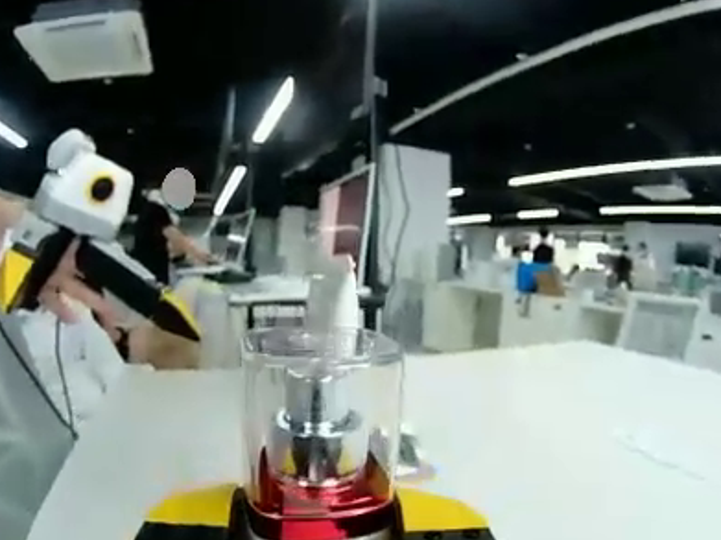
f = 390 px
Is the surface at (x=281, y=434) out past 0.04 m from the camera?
Yes.
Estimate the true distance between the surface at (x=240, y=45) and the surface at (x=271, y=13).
0.51 m.
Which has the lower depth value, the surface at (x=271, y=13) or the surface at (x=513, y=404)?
The surface at (x=513, y=404).
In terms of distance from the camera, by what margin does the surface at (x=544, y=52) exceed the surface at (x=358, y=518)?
2.52 m.
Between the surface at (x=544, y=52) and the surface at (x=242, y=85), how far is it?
2.87 m.
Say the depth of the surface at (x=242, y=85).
3.56 m.
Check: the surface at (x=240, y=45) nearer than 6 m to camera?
Yes.
